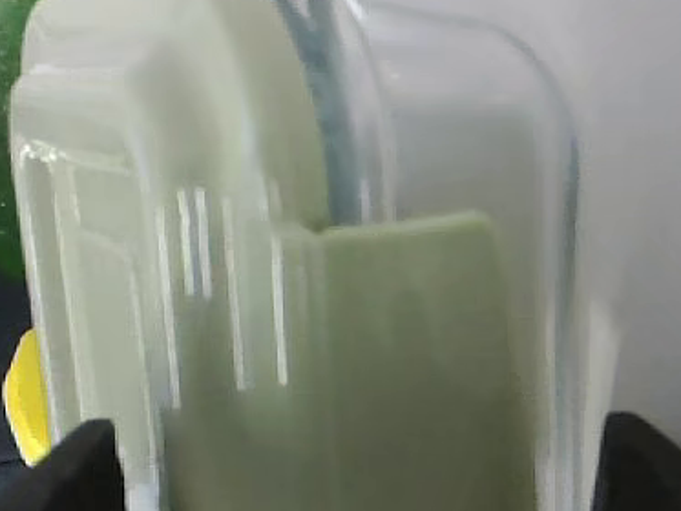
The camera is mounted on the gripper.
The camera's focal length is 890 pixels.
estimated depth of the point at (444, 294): 9.5 centimetres.
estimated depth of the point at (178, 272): 10.0 centimetres.
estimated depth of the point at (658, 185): 11.8 centimetres.
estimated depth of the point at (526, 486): 10.7 centimetres.
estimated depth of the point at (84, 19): 12.7 centimetres.
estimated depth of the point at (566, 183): 13.1 centimetres.
